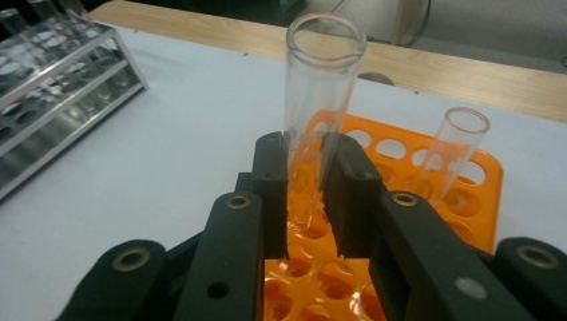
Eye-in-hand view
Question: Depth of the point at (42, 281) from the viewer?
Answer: about 0.209 meters

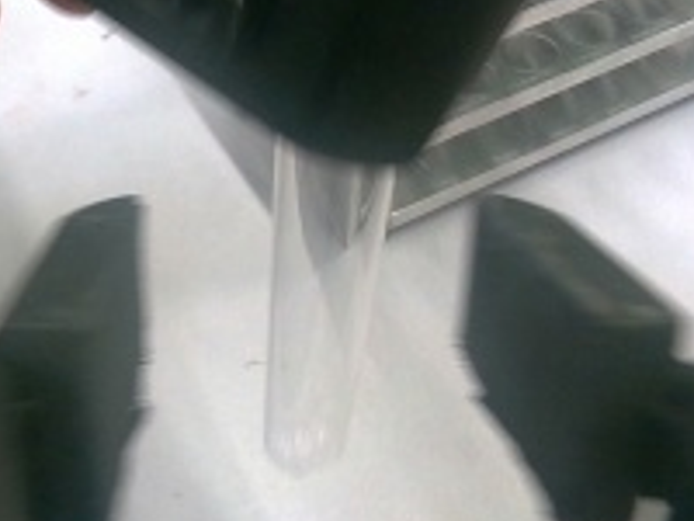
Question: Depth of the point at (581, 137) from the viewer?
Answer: about 0.268 meters

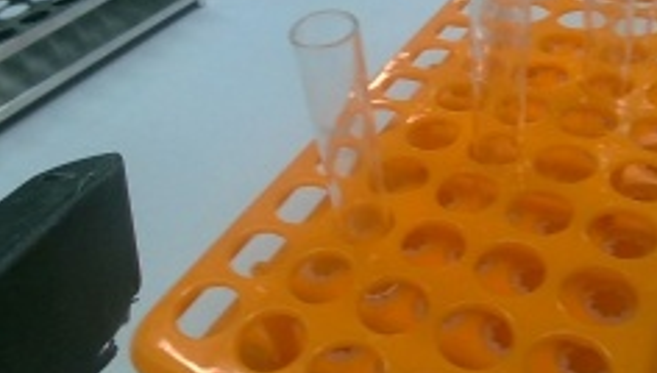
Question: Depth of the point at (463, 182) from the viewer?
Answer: about 0.181 meters

